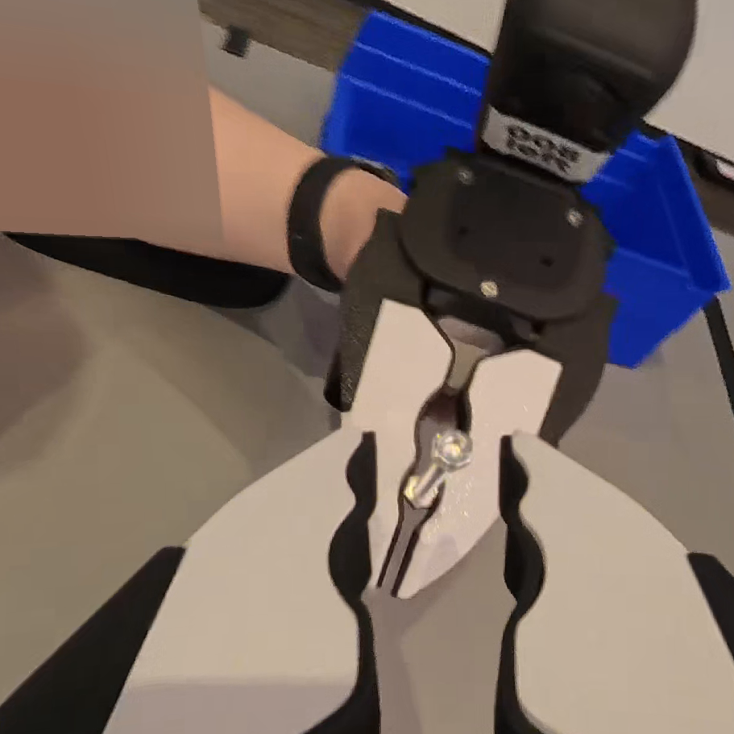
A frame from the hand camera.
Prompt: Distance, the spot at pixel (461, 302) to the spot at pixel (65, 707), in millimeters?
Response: 181 millimeters or so.

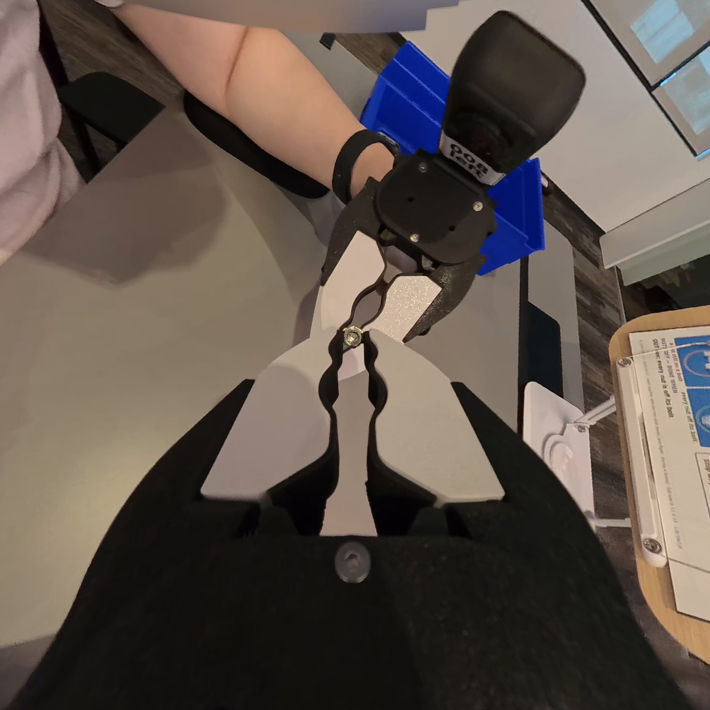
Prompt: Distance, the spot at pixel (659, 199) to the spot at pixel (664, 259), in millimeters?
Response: 516 millimeters or so.

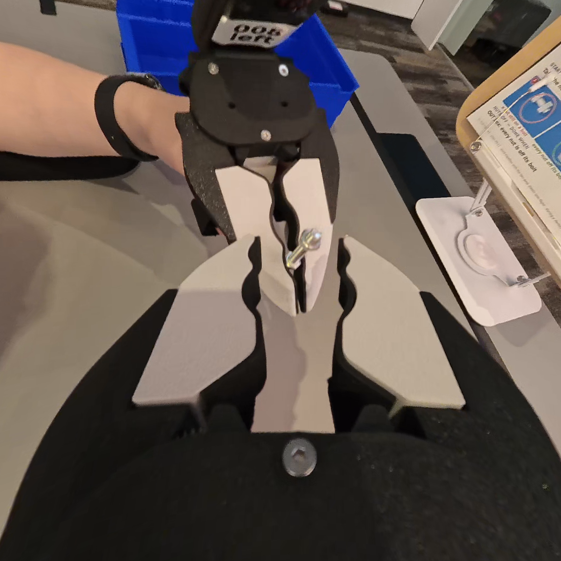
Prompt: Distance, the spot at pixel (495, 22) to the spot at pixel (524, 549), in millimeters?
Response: 4214 millimeters or so.

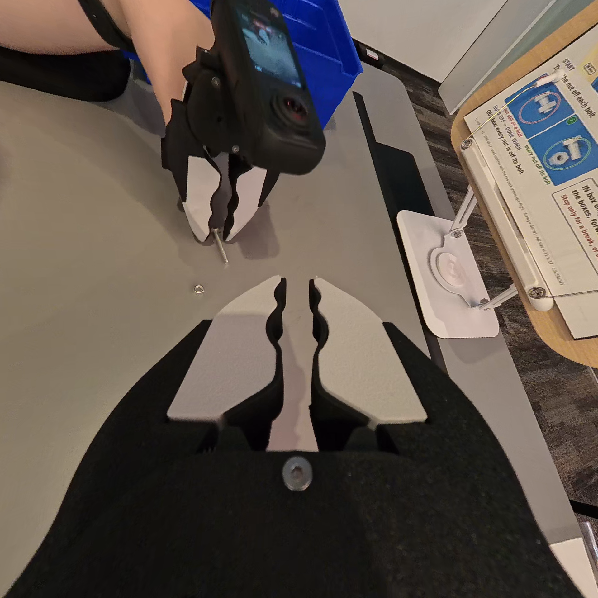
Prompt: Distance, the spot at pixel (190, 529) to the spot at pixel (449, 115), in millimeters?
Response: 3657 millimeters or so.

